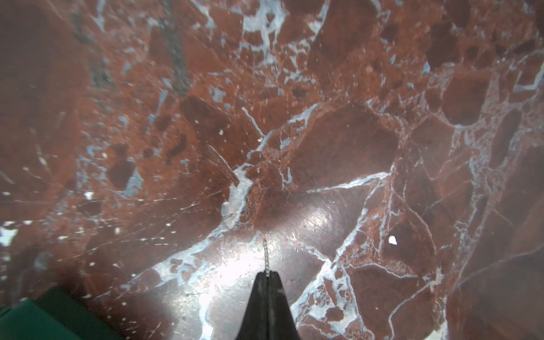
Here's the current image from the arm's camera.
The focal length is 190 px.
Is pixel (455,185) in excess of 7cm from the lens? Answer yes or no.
Yes

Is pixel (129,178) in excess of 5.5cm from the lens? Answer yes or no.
Yes

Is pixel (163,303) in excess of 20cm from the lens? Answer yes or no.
No

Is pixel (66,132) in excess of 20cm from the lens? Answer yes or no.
No

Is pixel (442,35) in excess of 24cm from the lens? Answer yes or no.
No

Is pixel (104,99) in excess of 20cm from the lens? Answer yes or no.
No

